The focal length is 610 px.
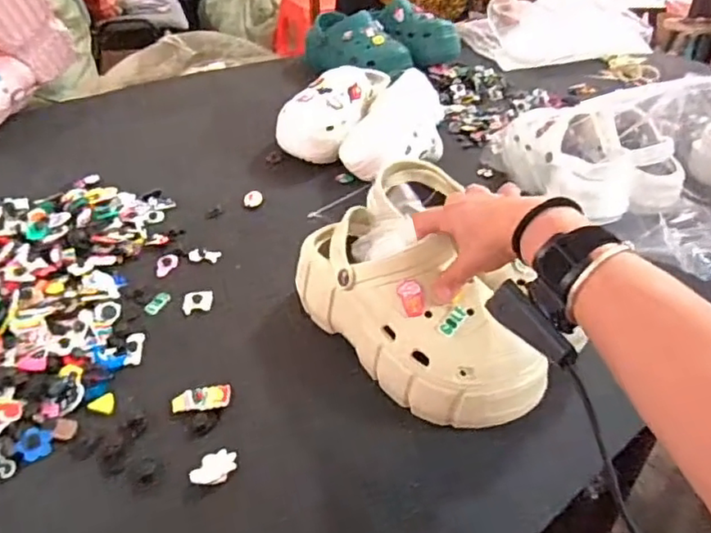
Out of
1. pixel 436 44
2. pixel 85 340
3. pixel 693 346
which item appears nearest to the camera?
pixel 693 346

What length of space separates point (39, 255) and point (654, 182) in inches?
29.47

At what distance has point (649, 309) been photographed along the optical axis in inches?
14.32

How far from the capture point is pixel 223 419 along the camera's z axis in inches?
20.96

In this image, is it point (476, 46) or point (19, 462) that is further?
point (476, 46)

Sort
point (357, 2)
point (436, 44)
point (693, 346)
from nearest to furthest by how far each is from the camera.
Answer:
point (693, 346) → point (436, 44) → point (357, 2)

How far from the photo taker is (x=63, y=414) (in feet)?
1.719

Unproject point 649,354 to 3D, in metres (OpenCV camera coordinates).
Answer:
(0.171, 0.050, 0.360)

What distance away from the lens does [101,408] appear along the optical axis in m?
0.537

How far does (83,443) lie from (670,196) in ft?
2.445

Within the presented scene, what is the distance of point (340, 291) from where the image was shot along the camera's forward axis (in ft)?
1.909

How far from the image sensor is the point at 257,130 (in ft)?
4.044

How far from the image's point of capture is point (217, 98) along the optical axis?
3.912 ft

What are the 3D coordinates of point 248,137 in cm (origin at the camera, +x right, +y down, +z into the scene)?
(-21.6, -26.2, 122.8)

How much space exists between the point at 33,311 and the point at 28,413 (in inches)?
5.10

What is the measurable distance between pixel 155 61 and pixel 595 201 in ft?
3.904

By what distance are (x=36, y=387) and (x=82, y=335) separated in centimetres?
6.8

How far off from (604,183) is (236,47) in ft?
3.506

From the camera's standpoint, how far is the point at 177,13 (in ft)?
8.255

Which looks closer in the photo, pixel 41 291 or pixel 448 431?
pixel 448 431

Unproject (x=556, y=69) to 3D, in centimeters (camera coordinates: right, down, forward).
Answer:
(42.7, -42.0, 127.4)

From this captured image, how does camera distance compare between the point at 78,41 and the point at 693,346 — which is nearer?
the point at 693,346

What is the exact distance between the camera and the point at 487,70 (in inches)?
48.44
